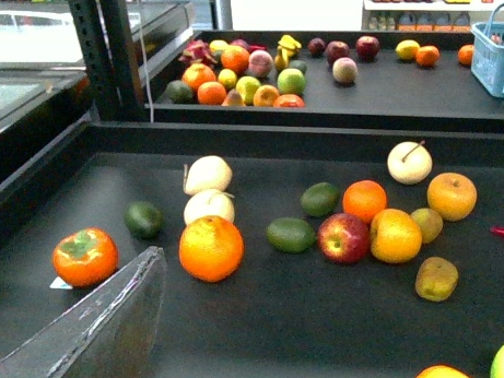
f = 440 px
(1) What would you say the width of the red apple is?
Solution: Around 8.0 cm
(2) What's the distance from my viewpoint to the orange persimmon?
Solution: Around 63.1 cm
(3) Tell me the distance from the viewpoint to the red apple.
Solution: Around 66.9 cm
